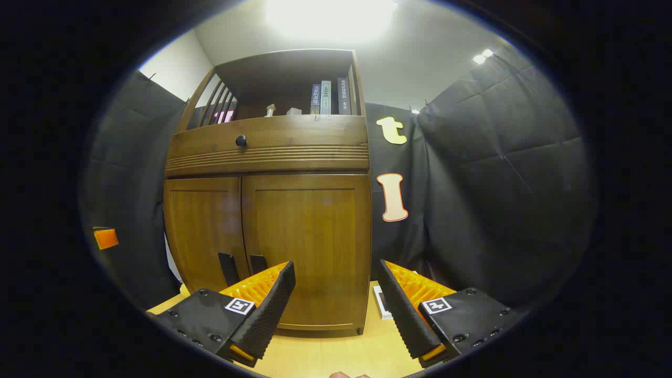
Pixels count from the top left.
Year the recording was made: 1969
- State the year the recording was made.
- The recording was made in 1969.
- Can you estimate how far the brown wooden shoe cabinet at (268, 157) is from the handles at (228, 266)?
- Best guess: 285 mm.
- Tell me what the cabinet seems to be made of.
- It seems to be made of brown wood.
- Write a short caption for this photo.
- A two-fingered gripper faces a wooden cabinet in a space lined with dark sheeting.
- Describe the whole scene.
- A brown cabinet with two doors, a drawer and an open upper shelf stands on a pale wood-coloured surface, with a few books on the shelf. Dark sheeting hangs around it, and a yellowish letter t and a pale letter with an orange-red edge are fixed to the right. Two black and orange gripper fingers reach in from the bottom of the view.
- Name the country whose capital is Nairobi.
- Nairobi is the capital of Kenya.
